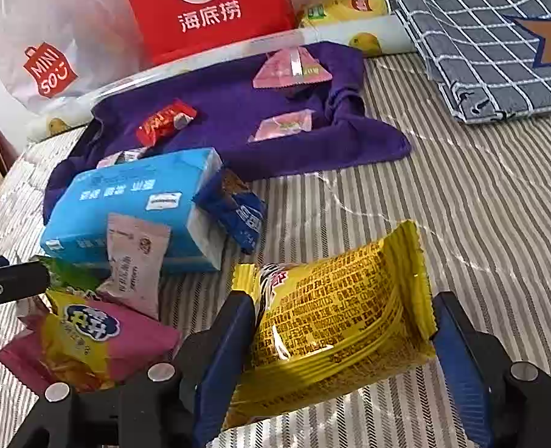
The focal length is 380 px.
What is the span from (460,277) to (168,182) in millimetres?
214

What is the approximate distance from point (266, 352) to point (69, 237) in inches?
9.09

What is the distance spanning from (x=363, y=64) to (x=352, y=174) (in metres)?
0.19

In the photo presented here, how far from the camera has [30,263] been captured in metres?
0.18

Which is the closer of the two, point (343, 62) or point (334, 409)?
point (334, 409)

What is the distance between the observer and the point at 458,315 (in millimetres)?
89

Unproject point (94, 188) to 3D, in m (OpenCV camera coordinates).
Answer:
(-0.155, -0.028, 0.291)

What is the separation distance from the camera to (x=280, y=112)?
1.310ft

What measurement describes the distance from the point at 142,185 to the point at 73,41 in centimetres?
36.7

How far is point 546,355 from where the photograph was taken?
0.549 ft

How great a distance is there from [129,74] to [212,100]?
0.650ft

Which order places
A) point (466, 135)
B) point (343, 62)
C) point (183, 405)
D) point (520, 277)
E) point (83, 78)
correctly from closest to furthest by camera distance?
point (183, 405), point (520, 277), point (466, 135), point (343, 62), point (83, 78)

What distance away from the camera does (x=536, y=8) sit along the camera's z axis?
14.24 inches

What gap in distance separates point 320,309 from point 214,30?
50.1cm

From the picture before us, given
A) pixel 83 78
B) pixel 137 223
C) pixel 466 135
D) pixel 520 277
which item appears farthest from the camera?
pixel 83 78

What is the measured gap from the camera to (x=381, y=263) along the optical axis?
3.94 inches

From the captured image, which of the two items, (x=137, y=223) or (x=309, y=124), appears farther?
(x=309, y=124)

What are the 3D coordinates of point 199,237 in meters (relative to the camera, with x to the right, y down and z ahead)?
(-0.052, 0.009, 0.253)

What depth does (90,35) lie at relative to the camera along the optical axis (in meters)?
0.47

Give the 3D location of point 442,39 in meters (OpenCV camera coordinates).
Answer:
(0.173, -0.199, 0.338)

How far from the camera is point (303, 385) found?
102 mm

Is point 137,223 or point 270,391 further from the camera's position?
point 137,223

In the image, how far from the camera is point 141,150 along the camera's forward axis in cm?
39.2
